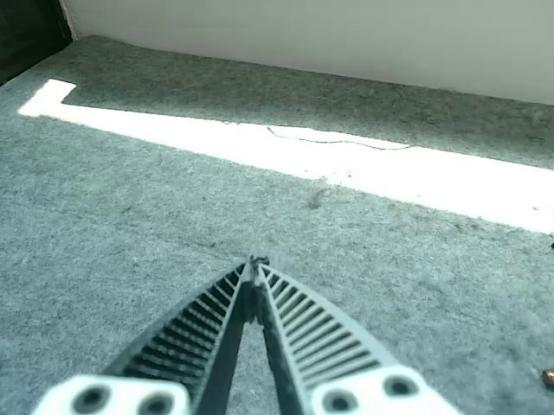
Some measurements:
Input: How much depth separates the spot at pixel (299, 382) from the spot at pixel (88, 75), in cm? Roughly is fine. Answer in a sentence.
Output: Behind the spot at pixel (299, 382), at a greater camera distance, sits the spot at pixel (88, 75), by 42 cm.
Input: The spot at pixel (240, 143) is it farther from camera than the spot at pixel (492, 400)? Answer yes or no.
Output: Yes
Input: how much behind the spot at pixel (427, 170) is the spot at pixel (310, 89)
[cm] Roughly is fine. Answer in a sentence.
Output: Along the viewing axis, the spot at pixel (310, 89) lies beyond the spot at pixel (427, 170) by 10 cm.
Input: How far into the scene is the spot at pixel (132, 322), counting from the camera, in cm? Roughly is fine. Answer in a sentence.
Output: Measured from the camera, the spot at pixel (132, 322) is 27 cm away.
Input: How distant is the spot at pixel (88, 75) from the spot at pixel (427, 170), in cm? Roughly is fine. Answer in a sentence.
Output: The estimated distance from the spot at pixel (88, 75) to the spot at pixel (427, 170) is 43 cm.
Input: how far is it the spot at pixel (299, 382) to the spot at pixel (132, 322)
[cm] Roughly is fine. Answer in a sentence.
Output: The Euclidean distance from the spot at pixel (299, 382) to the spot at pixel (132, 322) measures 22 cm.
